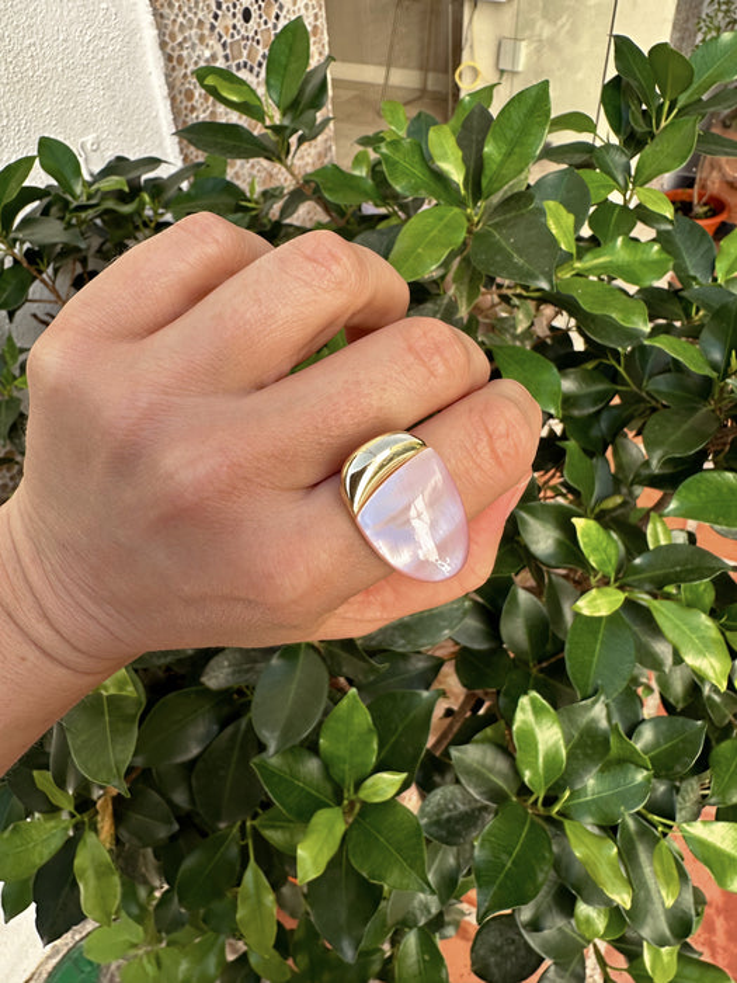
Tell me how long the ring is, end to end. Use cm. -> 3.3 cm
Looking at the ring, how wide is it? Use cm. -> 2.2 cm
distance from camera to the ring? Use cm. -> 21.4 cm
